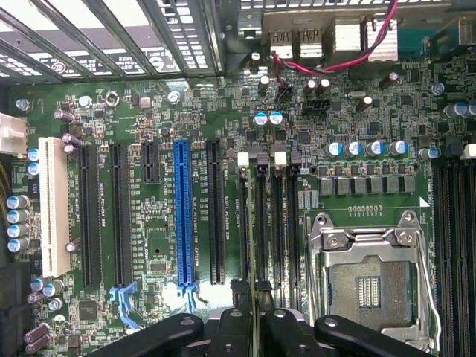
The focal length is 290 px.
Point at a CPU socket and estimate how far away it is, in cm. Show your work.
Position in the image: (368, 282)
Edge pixels: (309, 283), (429, 280)
Span in pixels = sqrt((429 - 309)**2 + (283 - 280)**2) = 120 px
Physical span ~ 7.5 cm
Distance from the camera = focal length * physical span / span in pixels = 290 * 7.5 / 120 = 18.1 cm
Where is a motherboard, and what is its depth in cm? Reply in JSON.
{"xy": [155, 246], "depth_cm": 19.0}
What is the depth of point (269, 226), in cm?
18.8
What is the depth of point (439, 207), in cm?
18.6
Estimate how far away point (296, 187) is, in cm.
18.7
